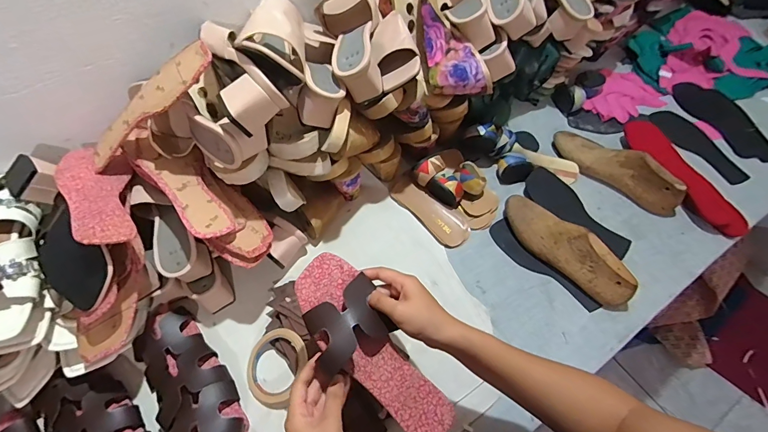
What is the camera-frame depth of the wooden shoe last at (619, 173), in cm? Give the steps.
Edges: (557, 131), (681, 203)
Physical size across the line of sight ≈ 26.8 cm
Size in pixels = √((681 - 557)² + (203 - 131)²) = 143 px
Focal length ≈ 380 px
Distance from the camera = focal length × physical size / size in pixels = 380 × 26.8 / 143 = 71.2 cm
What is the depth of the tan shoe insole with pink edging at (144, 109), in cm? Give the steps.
Edges: (94, 153), (207, 48)
Physical size across the line of sight ≈ 20.0 cm
Size in pixels = √((207 - 94)² + (153 - 48)²) = 154 px
Distance from the camera = focal length × physical size / size in pixels = 380 × 20.0 / 154 = 49.4 cm
